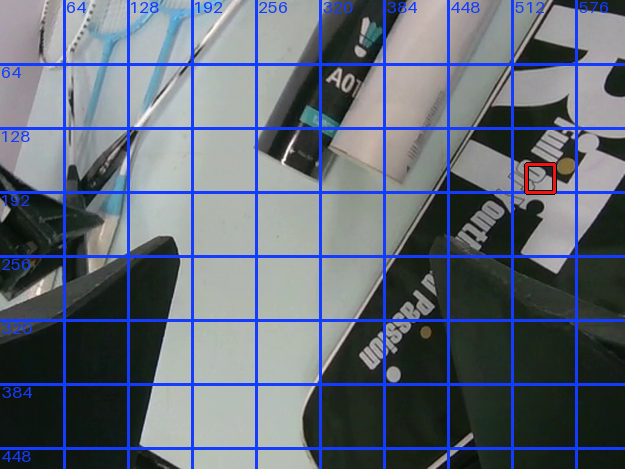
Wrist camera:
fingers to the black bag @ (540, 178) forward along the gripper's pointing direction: 120 millimetres
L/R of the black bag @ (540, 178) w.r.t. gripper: Right
